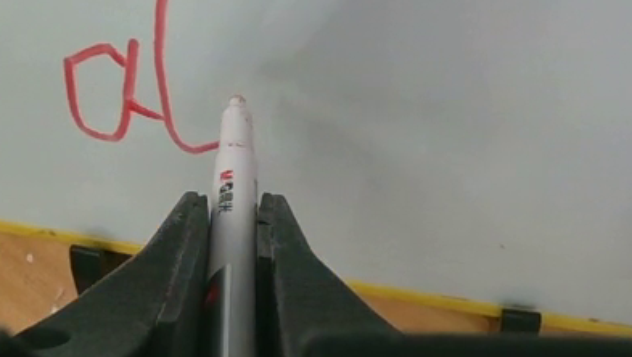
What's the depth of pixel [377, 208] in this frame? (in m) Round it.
Approximately 0.23m

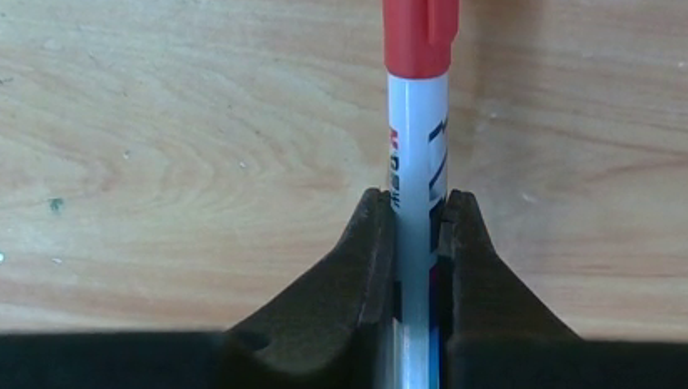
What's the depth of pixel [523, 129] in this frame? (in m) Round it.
Approximately 0.15m

